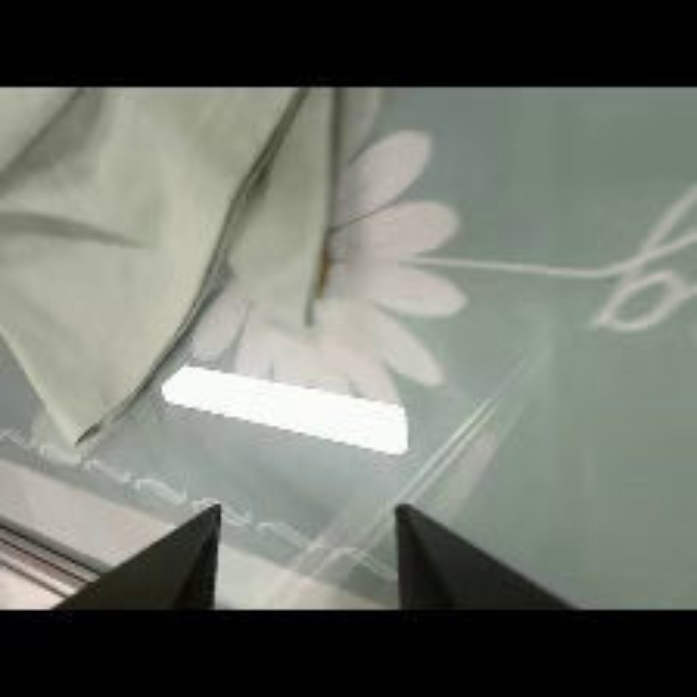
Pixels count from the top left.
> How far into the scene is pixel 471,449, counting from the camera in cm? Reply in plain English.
Along the camera's viewing axis, pixel 471,449 is 22.2 centimeters out.
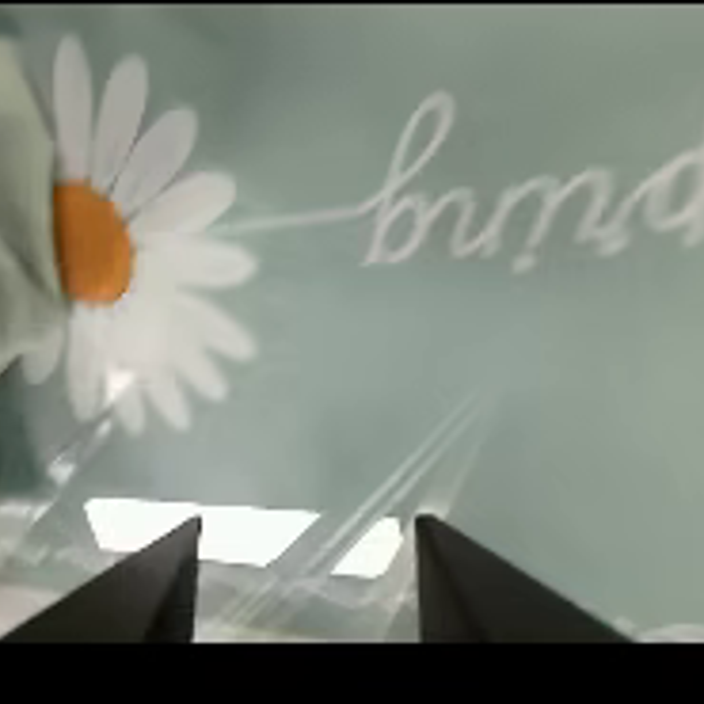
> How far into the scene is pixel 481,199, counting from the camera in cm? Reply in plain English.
Along the camera's viewing axis, pixel 481,199 is 20.7 centimeters out.
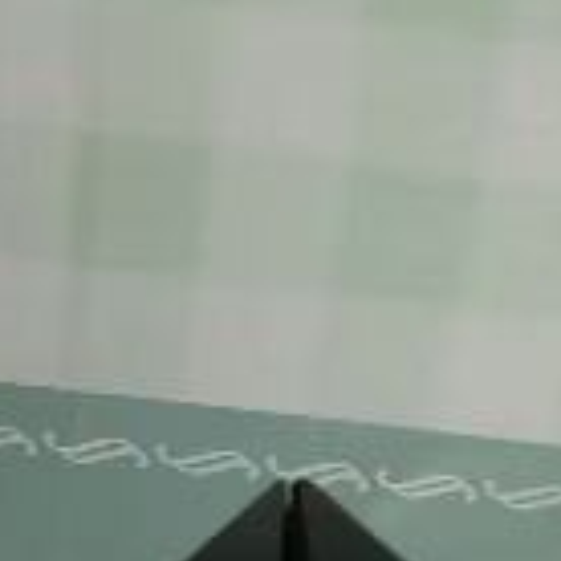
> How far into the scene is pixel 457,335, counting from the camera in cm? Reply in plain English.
Along the camera's viewing axis, pixel 457,335 is 30.2 centimeters out.
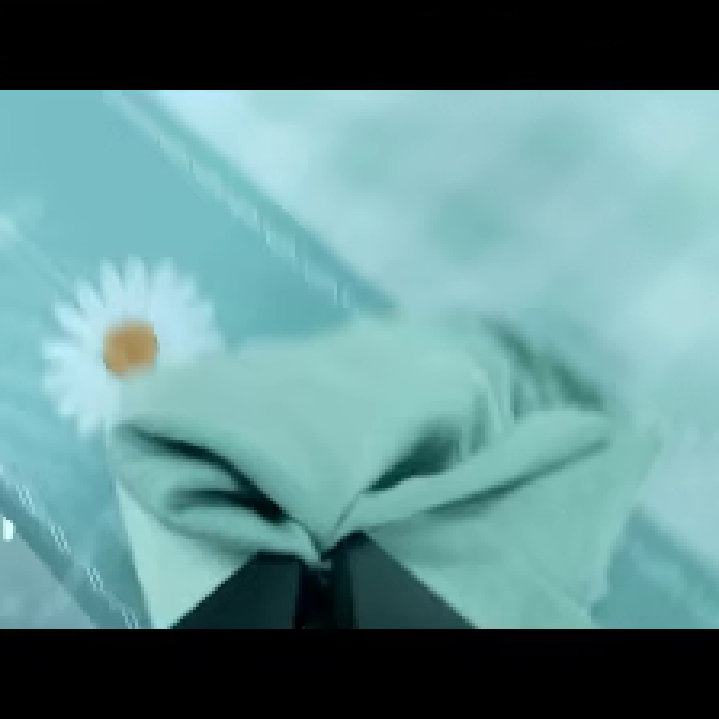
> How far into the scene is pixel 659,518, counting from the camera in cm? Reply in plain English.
Along the camera's viewing axis, pixel 659,518 is 37.1 centimeters out.
